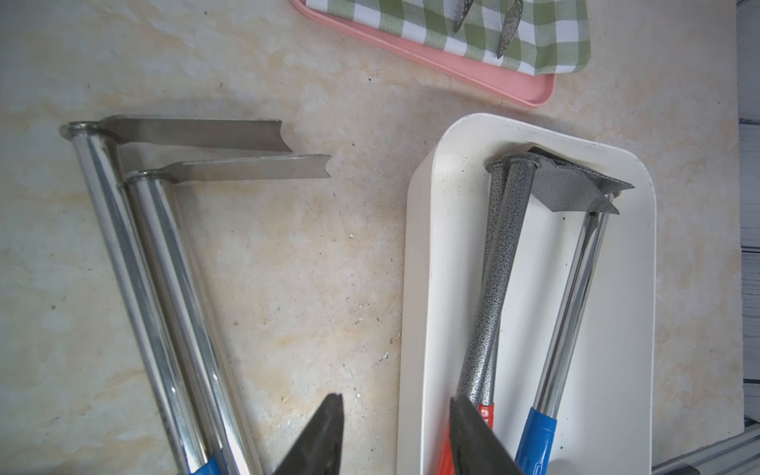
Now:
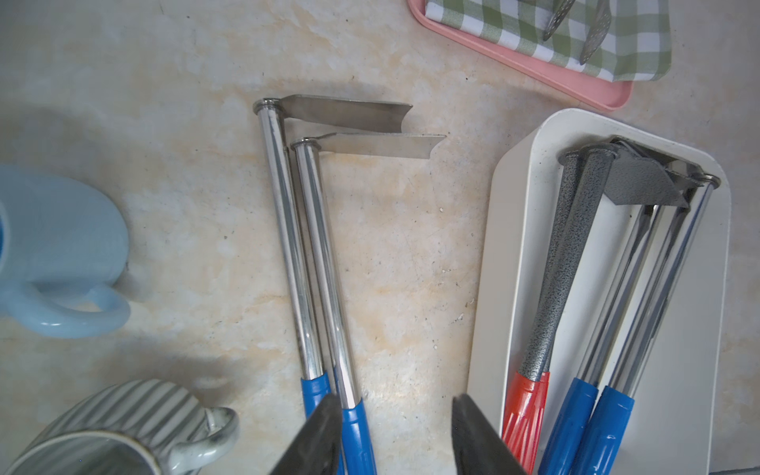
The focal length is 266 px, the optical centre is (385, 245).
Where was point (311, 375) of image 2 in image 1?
[192, 464]
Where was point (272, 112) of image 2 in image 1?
[94, 138]
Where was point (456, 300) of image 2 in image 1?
[377, 337]
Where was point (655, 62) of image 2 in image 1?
[575, 52]
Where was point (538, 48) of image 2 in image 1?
[449, 40]
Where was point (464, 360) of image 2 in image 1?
[392, 404]
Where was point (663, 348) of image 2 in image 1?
[601, 359]
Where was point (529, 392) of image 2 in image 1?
hidden
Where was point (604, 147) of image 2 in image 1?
[524, 157]
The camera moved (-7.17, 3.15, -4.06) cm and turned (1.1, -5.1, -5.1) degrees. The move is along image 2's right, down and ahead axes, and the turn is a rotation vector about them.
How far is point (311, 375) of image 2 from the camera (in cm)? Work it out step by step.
In image 1: (192, 464)
Lens distortion: small, but non-square pixels can throw off triangulation
Depth: about 24.4 cm
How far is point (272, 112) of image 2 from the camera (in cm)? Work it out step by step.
In image 1: (94, 138)
Lens distortion: small, but non-square pixels can throw off triangulation
Depth: about 23.7 cm
